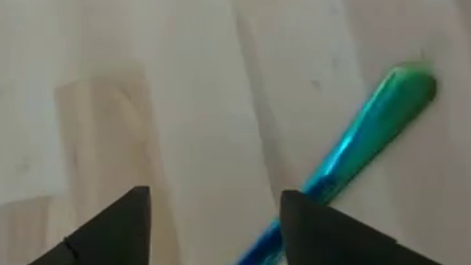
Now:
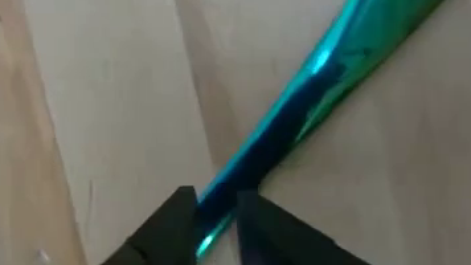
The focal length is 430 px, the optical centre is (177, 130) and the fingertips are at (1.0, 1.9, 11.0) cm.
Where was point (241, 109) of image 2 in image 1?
[294, 170]
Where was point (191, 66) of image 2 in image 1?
[262, 140]
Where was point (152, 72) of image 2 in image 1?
[234, 143]
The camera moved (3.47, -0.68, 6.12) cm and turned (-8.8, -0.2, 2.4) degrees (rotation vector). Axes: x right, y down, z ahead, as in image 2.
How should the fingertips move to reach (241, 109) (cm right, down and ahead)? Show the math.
In image 1: (294, 170)
Lens distortion: small
Corrected for the turn = (294, 170) rotated by (8.8, 0.2, -2.4) degrees = (296, 99)
Disparity in x = 296 − 241 = 55 px
Pixels from centre = 296 − 177 = 119 px
Depth = (focal length × move right − pixels from centre × move ahead) ÷ disparity = (430 × 3.47 − 119 × 6.12) ÷ 55 = (1492.1 − 728.28) ÷ 55 = 763.82 ÷ 55 = 13.9 cm
Right of the camera = (x − centre x) × depth ÷ focal length = (241 − 177) × 13.9 ÷ 430 = 2.1 cm
Down from the camera = (y − centre y) × depth ÷ focal length = (109 − 130) × 13.9 ÷ 430 = -0.7 cm
Offset = (right, down, depth) − fingertips = (2.1, -0.7, 13.9) − (1.0, 1.9, 11.0) = (1.1, -2.6, 2.9) cm
Between the fingers? no
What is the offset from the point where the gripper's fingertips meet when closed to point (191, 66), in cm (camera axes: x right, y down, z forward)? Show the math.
In image 1: (262, 140)
Lens distortion: small
Corrected for the turn = (262, 140) rotated by (8.8, 0.2, -2.4) degrees = (263, 70)
Disparity in x = 263 − 191 = 72 px
Pixels from centre = 263 − 177 = 86 px
Depth = (focal length × move right − pixels from centre × move ahead) ÷ disparity = (430 × 3.47 − 86 × 6.12) ÷ 72 = (1492.1 − 526.32) ÷ 72 = 965.78 ÷ 72 = 13.4 cm
Right of the camera = (x − centre x) × depth ÷ focal length = (191 − 177) × 13.4 ÷ 430 = 0.4 cm
Down from the camera = (y − centre y) × depth ÷ focal length = (66 − 130) × 13.4 ÷ 430 = -2.0 cm
Offset = (right, down, depth) − fingertips = (0.4, -2.0, 13.4) − (1.0, 1.9, 11.0) = (-0.6, -3.9, 2.4) cm
Between the fingers? no
